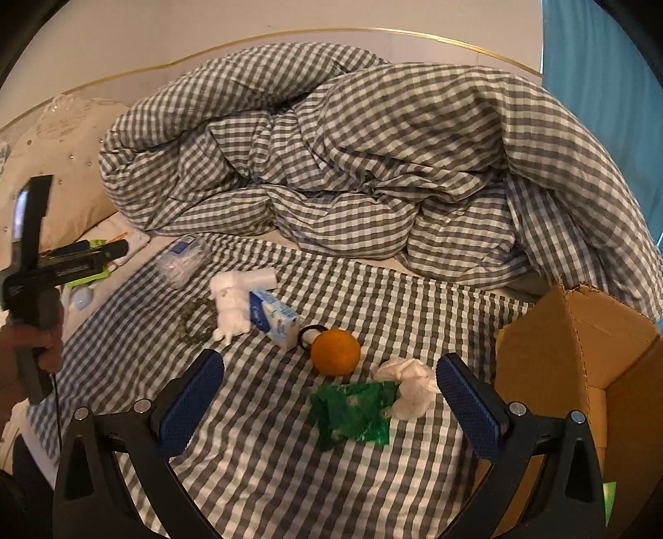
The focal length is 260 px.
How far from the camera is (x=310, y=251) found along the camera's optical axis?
45.1 cm

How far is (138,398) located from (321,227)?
0.386 meters

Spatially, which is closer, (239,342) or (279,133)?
(239,342)

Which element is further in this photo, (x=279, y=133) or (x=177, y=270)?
(x=279, y=133)

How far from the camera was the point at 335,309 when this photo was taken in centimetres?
35.7

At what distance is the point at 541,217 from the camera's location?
0.252 metres

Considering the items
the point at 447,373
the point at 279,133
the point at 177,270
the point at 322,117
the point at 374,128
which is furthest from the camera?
the point at 279,133

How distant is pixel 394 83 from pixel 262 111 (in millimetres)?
267

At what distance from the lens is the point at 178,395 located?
0.071m

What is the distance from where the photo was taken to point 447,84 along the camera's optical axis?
0.731 feet

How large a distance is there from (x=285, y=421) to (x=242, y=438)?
0.164ft

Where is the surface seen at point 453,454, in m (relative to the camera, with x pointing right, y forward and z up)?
(0.126, 0.197, -0.182)

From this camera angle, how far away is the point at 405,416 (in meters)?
0.203

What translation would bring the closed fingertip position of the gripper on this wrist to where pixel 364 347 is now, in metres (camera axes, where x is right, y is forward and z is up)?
(0.040, 0.181, -0.049)

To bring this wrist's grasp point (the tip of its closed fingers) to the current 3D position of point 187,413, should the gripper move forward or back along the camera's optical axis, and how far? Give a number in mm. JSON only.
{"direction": "back", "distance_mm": 57}

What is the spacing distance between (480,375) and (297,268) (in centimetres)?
31.5

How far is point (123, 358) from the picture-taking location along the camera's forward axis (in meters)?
0.264

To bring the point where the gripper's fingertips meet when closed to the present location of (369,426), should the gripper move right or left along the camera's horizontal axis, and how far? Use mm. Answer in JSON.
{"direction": "right", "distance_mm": 36}

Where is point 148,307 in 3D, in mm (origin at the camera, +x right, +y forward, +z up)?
(-299, 339, -47)

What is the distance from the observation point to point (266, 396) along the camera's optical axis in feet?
0.834

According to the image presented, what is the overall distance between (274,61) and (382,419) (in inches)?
21.48

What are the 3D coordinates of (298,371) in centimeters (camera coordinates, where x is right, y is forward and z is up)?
(-3.8, 28.1, -10.7)

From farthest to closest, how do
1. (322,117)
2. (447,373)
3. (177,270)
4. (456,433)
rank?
(177,270), (322,117), (456,433), (447,373)

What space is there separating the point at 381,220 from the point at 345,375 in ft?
0.776

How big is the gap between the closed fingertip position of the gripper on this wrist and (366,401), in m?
0.145

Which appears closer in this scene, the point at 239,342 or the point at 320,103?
the point at 239,342

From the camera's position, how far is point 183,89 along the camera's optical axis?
0.288 m
